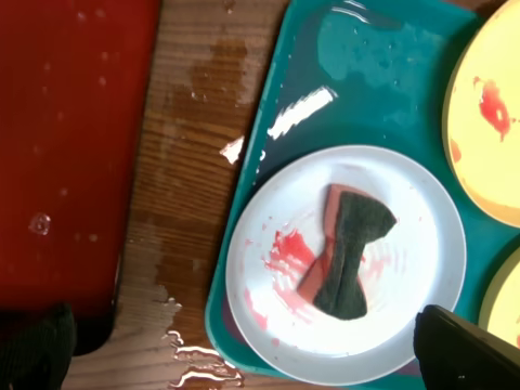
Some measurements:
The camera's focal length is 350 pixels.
quick check: the sponge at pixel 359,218 left or right of the tool tip Right
If I want the fingers aimed exactly at the tray at pixel 354,92, how do I shift them without going forward? 8.2 cm right and 2.6 cm up
How far should the end effector advance along its axis to be level with the tray at pixel 354,92? 20.1 cm
